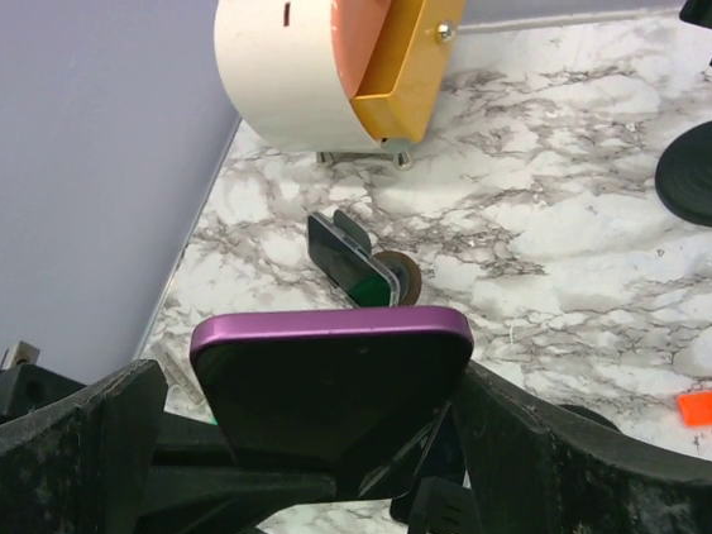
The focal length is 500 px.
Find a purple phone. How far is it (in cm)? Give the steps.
Location: (340, 392)
Edges: (212, 409), (447, 400)
Apparent size = sqrt((447 - 212)**2 + (409 - 400)**2) = 235 px
Real size ~ 6.8 cm
Distance from the camera = focal length * real size / apparent size = 500 * 6.8 / 235 = 14.5 cm
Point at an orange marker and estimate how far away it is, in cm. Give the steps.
Location: (701, 408)
Edges: (700, 392), (703, 424)
Apparent size = sqrt((703 - 700)**2 + (424 - 392)**2) = 32 px
Real size ~ 2.6 cm
Distance from the camera = focal length * real size / apparent size = 500 * 2.6 / 32 = 40.6 cm
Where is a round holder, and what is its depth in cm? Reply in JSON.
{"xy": [689, 177], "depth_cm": 47.1}
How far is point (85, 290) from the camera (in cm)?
75.2
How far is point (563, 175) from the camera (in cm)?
55.1
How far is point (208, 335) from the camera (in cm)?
11.6
